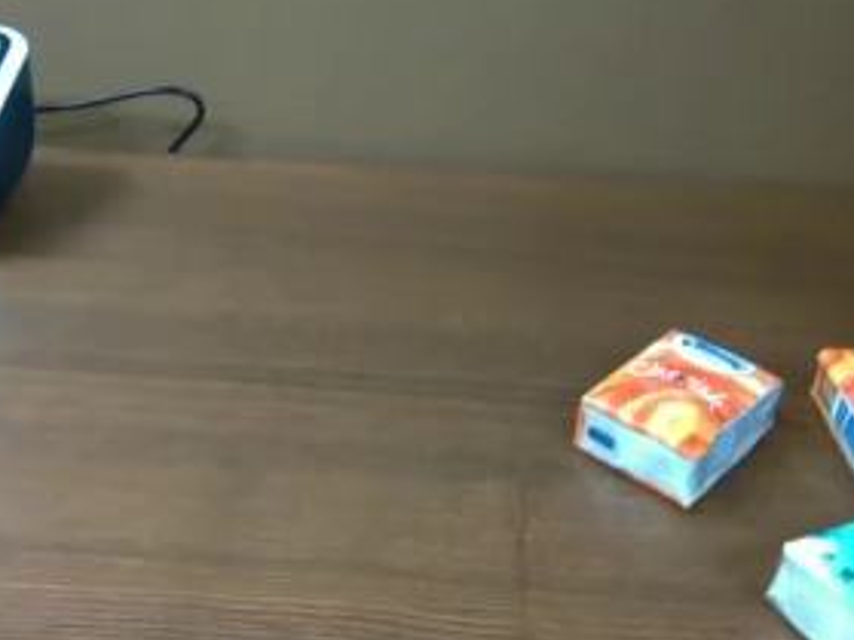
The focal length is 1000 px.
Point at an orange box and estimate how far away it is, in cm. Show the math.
Position in the image: (674, 414)
Edges: (610, 375), (744, 449)
Size in the image = √((744 - 610)² + (449 - 375)²) = 153 px
Real size ≈ 5.8 cm
Distance from the camera = focal length · real size / size in the image = 1000 · 5.8 / 153 = 37.9 cm
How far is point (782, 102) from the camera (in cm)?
62.9
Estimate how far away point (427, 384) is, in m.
0.430
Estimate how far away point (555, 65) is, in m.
0.620
